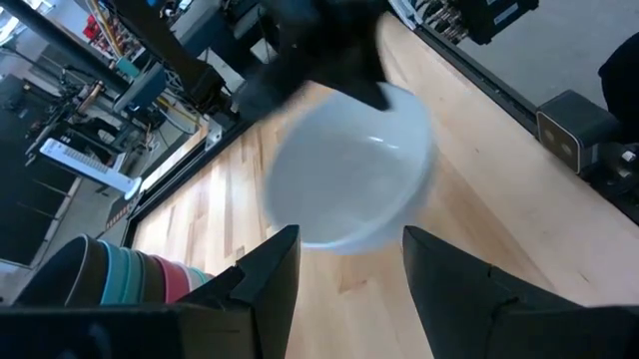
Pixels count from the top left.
- the white bowl located at <349, 170> approach depth from the jaw tips: 7.2 inches
